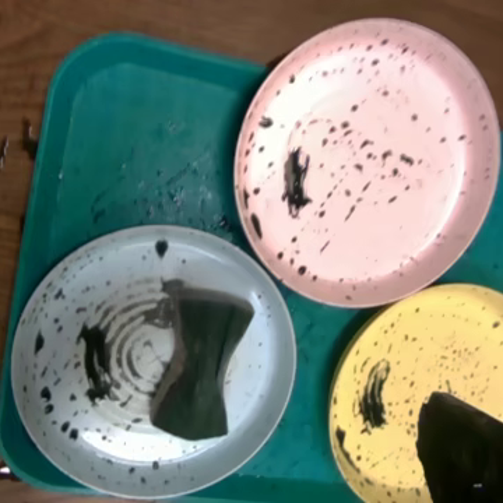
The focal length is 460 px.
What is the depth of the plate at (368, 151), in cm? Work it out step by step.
Actual size: about 18.1 cm
Edges: (235, 163), (498, 163)
Size in pixels = 498 - 235 = 263 px
Depth = focal length * actual size / size in pixels = 460 * 18.1 / 263 = 31.7 cm
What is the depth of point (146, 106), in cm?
29.5
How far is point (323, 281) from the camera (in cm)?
32.5
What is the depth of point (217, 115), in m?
0.30
